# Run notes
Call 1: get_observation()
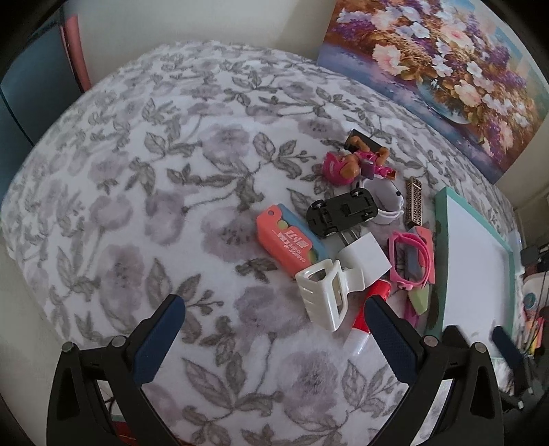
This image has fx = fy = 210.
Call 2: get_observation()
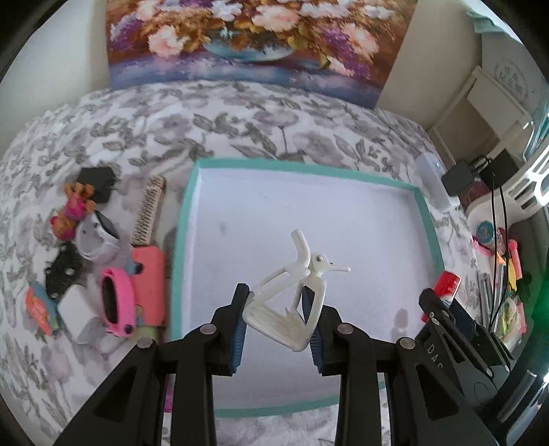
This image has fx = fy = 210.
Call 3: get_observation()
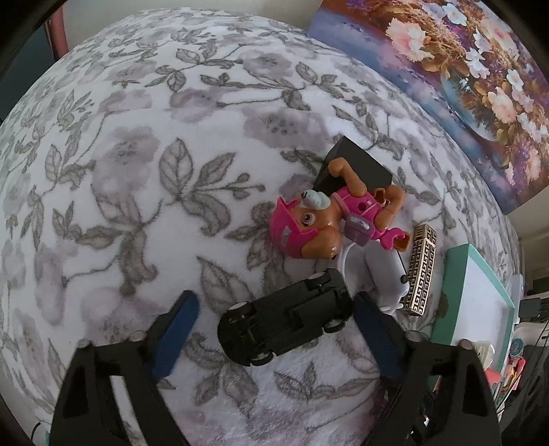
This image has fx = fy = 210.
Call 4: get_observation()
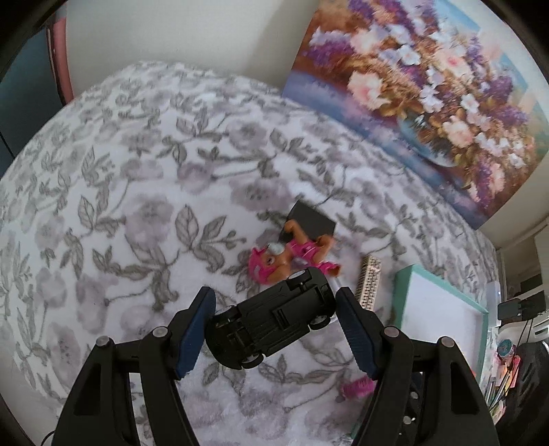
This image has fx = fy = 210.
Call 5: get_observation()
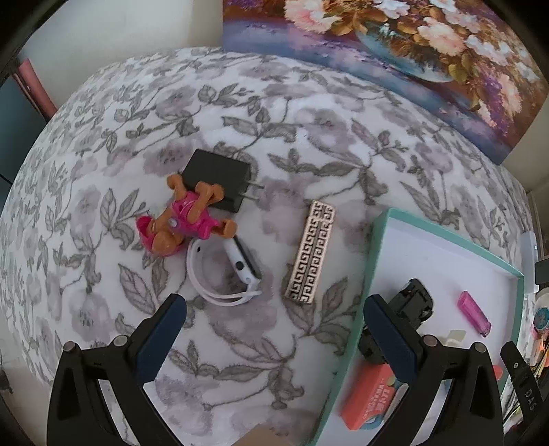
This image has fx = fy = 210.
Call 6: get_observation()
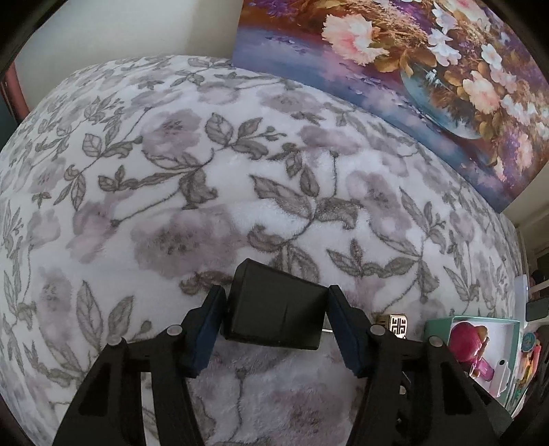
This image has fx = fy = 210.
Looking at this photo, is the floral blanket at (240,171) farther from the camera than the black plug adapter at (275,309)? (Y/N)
Y
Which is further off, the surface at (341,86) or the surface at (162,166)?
surface at (341,86)
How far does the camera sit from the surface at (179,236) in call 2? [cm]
16.4
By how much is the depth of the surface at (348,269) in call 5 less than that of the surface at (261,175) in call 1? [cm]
6.2
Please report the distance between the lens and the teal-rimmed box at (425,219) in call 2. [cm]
23.2
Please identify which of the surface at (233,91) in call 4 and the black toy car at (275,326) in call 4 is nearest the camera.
black toy car at (275,326) in call 4
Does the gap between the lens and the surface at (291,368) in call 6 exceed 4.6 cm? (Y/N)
Y
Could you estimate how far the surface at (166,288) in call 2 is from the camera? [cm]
16.8
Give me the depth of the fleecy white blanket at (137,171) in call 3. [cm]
12.4
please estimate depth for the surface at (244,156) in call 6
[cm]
16.6
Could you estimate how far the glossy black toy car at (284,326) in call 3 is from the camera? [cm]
10.1
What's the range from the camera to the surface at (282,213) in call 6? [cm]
15.1
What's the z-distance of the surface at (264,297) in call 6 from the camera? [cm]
10.1
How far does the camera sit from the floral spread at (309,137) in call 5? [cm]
20.1
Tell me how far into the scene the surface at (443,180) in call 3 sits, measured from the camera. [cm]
20.2
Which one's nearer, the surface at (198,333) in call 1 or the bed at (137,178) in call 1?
surface at (198,333) in call 1
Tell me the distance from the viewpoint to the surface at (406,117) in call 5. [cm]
22.5
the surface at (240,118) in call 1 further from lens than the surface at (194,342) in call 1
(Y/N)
Y
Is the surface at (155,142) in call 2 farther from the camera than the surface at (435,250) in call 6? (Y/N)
Y
